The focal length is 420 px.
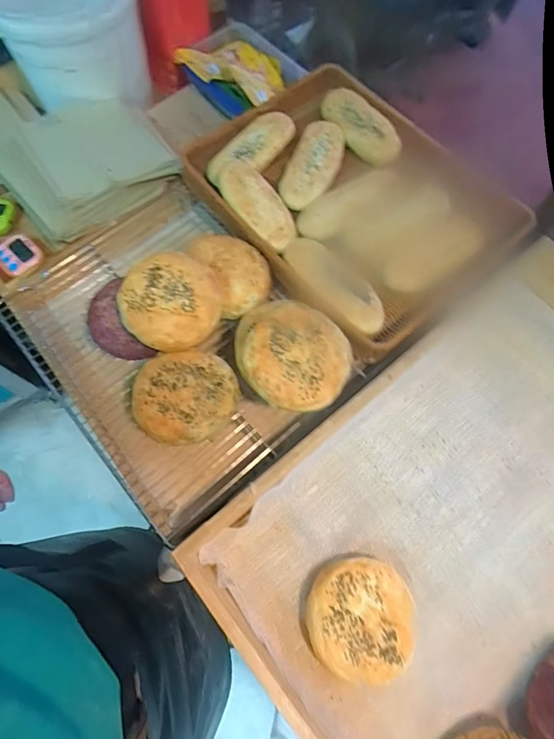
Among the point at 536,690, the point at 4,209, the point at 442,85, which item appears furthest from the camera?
the point at 442,85

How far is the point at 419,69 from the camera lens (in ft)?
5.111

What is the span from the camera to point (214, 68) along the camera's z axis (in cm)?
65.7

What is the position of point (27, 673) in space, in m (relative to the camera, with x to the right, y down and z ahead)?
(-0.139, 0.170, 0.236)

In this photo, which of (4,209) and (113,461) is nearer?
(113,461)

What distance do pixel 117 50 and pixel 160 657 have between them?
32.18 inches

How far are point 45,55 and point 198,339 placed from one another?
48.6cm

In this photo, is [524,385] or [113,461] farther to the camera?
[524,385]

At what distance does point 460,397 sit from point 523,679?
1.016 ft

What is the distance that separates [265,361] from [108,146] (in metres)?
0.469

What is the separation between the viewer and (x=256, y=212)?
55.5 cm

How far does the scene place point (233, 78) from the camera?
66.0cm

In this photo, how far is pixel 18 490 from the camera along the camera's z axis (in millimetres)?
1275

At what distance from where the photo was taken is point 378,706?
43.8cm

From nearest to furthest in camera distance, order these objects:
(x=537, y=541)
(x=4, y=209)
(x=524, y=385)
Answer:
(x=537, y=541), (x=524, y=385), (x=4, y=209)

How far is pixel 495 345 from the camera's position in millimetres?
576

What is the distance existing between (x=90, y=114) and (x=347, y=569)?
690mm

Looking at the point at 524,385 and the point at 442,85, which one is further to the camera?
the point at 442,85

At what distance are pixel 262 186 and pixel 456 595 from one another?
1.801 feet

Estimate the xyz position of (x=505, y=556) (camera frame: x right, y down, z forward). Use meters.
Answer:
(0.263, 0.216, 0.487)

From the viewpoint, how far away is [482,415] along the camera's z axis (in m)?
0.549

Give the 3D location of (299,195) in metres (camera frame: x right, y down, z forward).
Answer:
(0.031, -0.238, 0.576)

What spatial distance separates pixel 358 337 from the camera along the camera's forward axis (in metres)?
0.506
